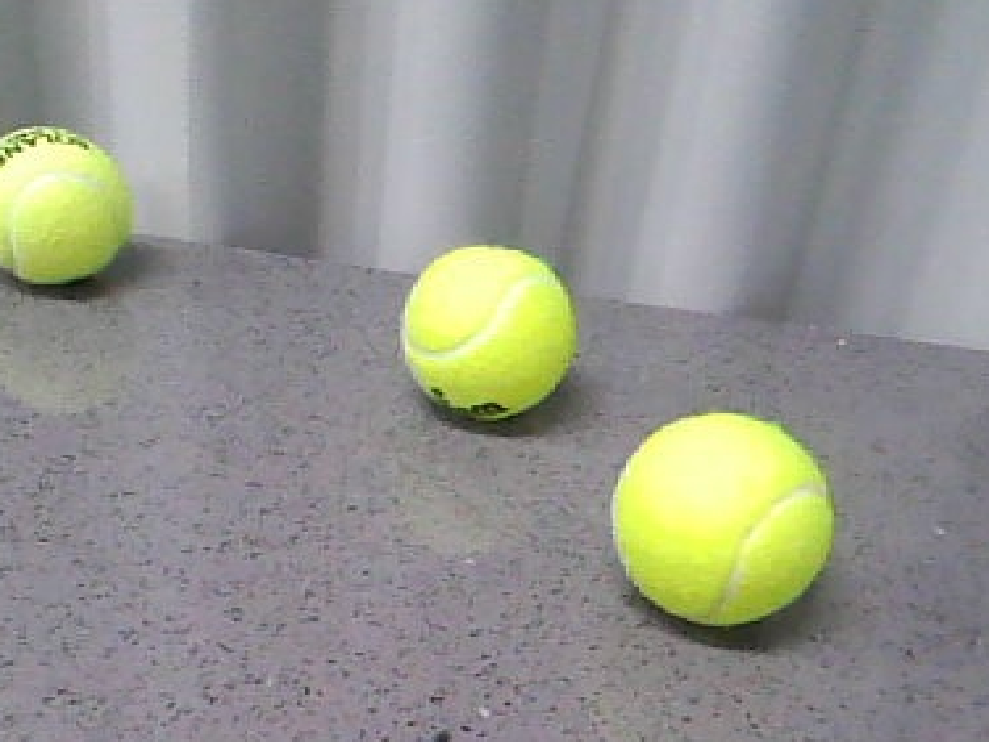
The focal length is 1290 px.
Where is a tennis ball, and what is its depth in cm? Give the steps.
Pixel: (719, 501)
Endpoints: (614, 519), (832, 519)
Size in pixels = 832 - 614 = 218 px
Physical size ≈ 6.5 cm
Distance = focal length × physical size / size in pixels = 1290 × 6.5 / 218 = 38.5 cm
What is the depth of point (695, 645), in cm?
40.7
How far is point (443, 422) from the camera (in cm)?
51.0
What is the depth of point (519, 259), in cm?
49.2
